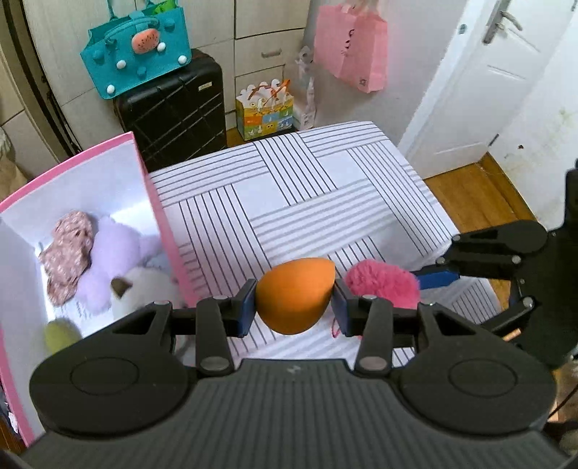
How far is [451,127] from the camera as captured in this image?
90.8 cm

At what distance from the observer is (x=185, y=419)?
0.039m

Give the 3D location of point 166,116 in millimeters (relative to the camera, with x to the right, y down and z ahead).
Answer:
(-384, -327, 723)

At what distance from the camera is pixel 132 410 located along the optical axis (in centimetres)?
3.7

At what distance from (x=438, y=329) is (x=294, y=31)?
1238mm

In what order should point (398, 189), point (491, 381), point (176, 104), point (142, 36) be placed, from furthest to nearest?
point (176, 104) > point (142, 36) > point (398, 189) > point (491, 381)

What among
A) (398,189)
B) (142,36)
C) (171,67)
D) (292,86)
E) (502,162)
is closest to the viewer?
(398,189)

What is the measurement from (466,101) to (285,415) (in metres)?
1.109

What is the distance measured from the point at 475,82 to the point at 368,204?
0.801 m

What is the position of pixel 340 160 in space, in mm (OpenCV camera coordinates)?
(71, -91, 382)

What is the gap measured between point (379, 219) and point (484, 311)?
0.671 ft

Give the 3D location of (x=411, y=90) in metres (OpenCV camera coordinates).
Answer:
(0.374, -0.412, 0.711)

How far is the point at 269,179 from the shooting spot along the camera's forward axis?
1.139ft

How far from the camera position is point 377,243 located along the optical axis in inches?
12.59

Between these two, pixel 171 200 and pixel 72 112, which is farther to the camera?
pixel 72 112

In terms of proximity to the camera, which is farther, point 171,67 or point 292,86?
point 292,86

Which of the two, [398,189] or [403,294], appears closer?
[403,294]

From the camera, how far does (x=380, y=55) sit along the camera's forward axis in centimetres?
69.6

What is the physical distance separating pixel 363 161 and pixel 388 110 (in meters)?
0.586

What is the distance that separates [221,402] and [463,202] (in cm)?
154.0

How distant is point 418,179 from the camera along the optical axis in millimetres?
389

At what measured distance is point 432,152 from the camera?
1039mm

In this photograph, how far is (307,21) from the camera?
935mm
